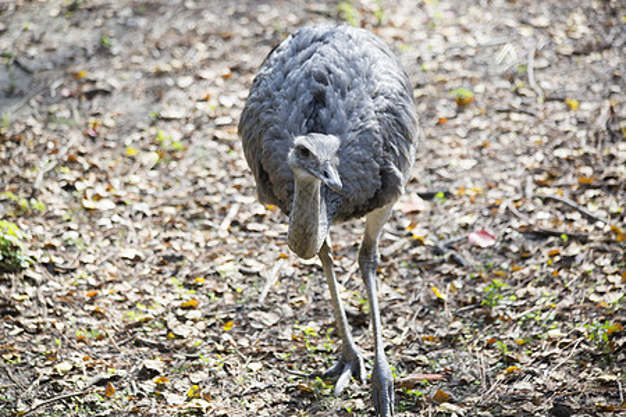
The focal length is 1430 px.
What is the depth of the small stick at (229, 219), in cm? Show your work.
Edge pixels: (236, 202), (220, 237)
True size ~ 37.5 cm
Size in pixels = sqrt((236 - 220)**2 + (237 - 202)**2) = 38 px
Distance from the camera = focal length * true size / size in pixels = 1430 * 37.5 / 38 = 1411.2 cm
